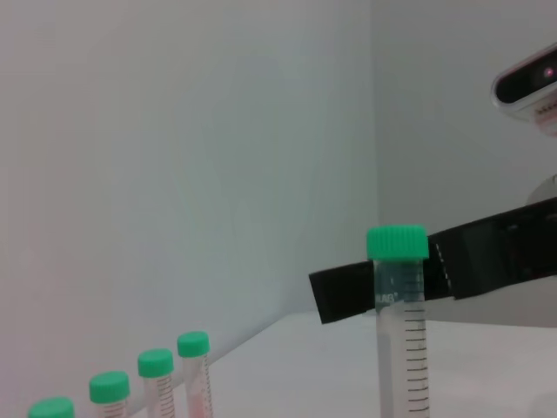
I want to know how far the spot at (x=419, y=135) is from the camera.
114.0cm
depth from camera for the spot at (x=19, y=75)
43.2cm
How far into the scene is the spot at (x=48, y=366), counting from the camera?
44.3cm
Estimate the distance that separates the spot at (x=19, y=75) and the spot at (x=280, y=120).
44.1cm
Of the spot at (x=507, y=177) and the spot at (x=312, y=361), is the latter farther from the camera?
no
